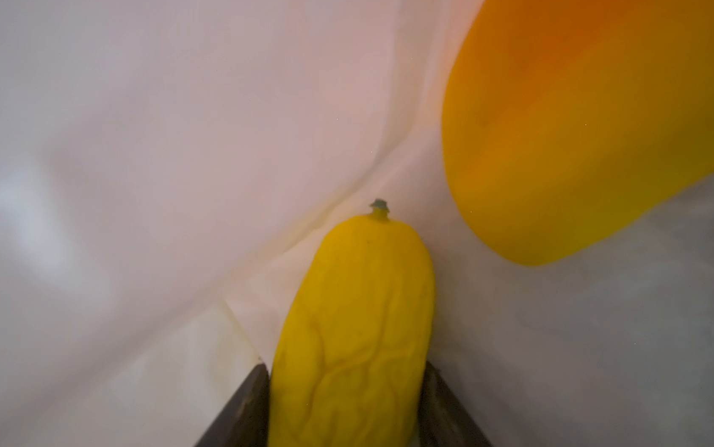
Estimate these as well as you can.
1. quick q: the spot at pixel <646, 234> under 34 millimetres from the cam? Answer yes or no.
no
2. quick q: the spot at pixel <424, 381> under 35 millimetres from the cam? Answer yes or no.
no
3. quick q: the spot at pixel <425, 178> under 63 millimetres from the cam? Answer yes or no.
no
